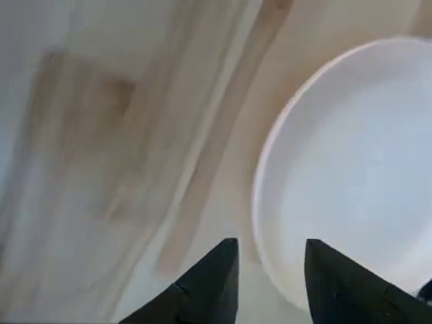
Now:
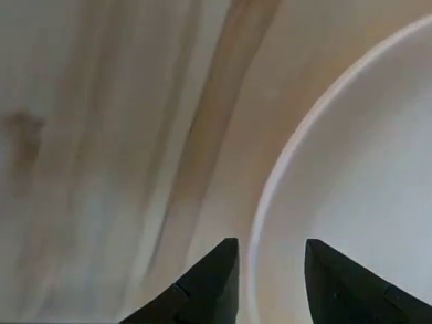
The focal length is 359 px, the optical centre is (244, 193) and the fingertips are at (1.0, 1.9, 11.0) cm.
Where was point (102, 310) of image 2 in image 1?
[151, 222]
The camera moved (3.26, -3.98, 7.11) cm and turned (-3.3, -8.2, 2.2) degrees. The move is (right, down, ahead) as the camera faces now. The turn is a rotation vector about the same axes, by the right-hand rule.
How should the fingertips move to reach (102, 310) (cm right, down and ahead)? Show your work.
Match in image 1: (151, 222)
Lens distortion: small
Corrected for the turn = (151, 222) rotated by (3.3, 8.2, -2.2) degrees = (205, 203)
Parallax in y = 203 − 310 = -107 px
Pixels from centre = 203 − 193 = 10 px
Depth = (focal length × move down − pixels from centre × move ahead) / parallax = (359 × (-3.98) − 10 × 7.11) / (-107) = (-1428.82 − 71.1) / (-107) = -1499.92 / (-107) = 14.0 cm
Right of the camera = (x − centre x) × depth / focal length = (102 − 244) × 14.0 / 359 = -5.5 cm
Down from the camera = (y − centre y) × depth / focal length = (310 − 193) × 14.0 / 359 = 4.6 cm
Offset = (right, down, depth) − fingertips = (-5.5, 4.6, 14.0) − (1.0, 1.9, 11.0) = (-6.5, 2.7, 3.0) cm
Between the fingers? no
